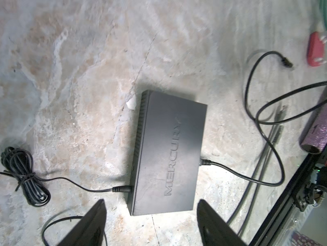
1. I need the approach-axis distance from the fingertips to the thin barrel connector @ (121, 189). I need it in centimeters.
7.1
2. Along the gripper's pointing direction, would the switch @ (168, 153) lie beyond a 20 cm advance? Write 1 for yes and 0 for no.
0
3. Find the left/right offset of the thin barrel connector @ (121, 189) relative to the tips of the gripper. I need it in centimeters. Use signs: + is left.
+3.8
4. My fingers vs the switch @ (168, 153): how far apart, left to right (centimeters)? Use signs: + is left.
-2.6
